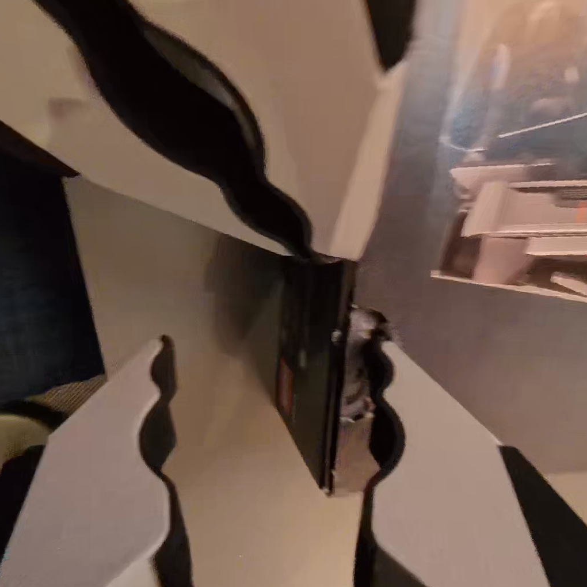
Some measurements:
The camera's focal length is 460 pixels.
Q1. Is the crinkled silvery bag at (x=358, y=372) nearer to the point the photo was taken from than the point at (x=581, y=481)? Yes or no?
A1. yes

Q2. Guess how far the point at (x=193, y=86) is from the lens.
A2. Maybe 95 millimeters.

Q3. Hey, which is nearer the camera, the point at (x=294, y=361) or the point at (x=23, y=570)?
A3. the point at (x=23, y=570)

